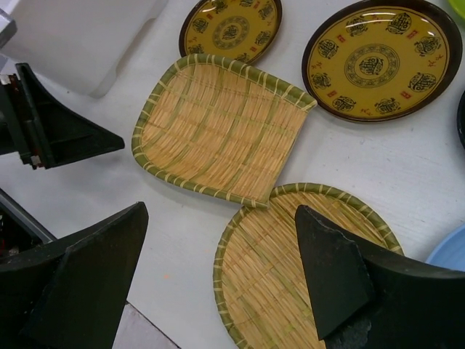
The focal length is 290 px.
1. whats the distance to the blue plate located at (447, 256) from the gripper fingers
Round it. Tell me briefly.
roughly 8 inches
